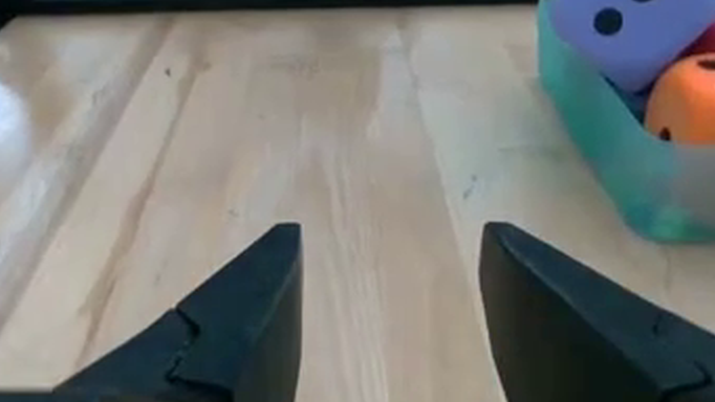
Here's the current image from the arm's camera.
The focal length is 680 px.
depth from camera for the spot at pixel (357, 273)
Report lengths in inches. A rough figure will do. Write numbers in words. fifteen inches
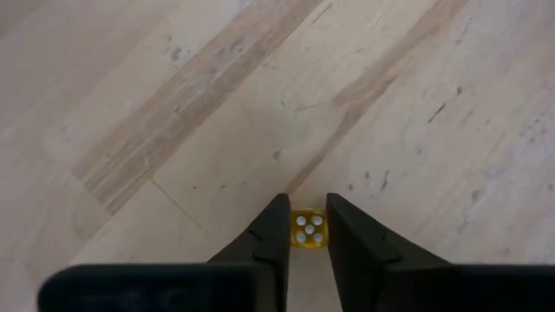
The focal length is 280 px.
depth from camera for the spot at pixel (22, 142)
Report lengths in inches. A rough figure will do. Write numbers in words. five inches
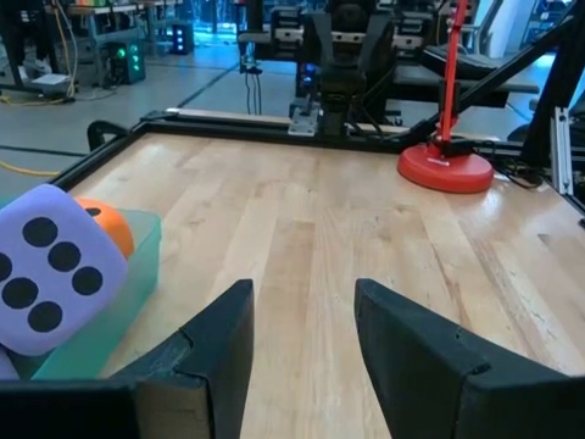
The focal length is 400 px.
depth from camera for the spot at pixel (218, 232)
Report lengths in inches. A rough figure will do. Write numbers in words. nineteen inches
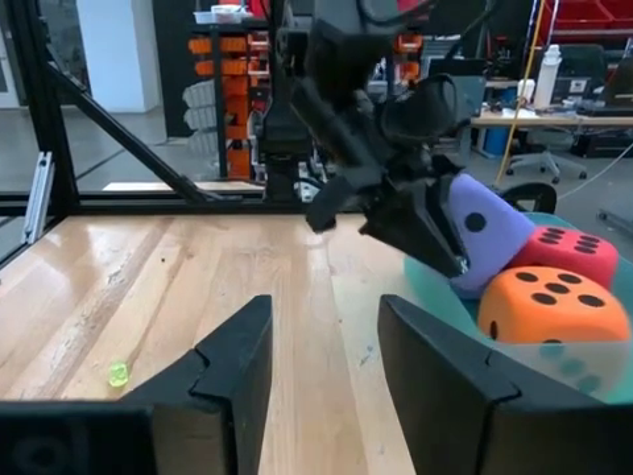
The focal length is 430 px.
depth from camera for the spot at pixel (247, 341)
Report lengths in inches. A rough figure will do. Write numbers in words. three inches
